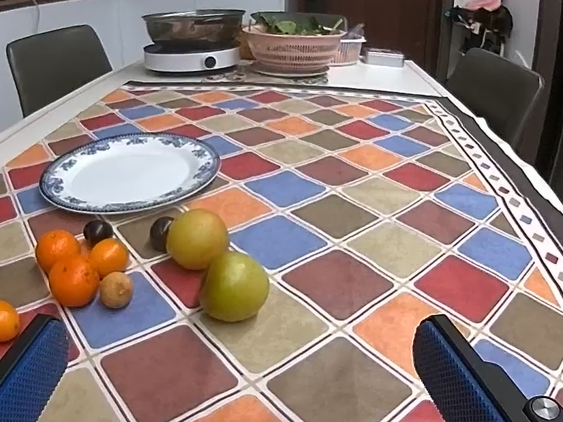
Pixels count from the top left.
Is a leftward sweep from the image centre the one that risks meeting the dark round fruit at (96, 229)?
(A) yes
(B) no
(A) yes
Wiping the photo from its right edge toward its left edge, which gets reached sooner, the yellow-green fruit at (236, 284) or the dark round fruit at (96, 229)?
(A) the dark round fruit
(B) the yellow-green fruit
(B) the yellow-green fruit
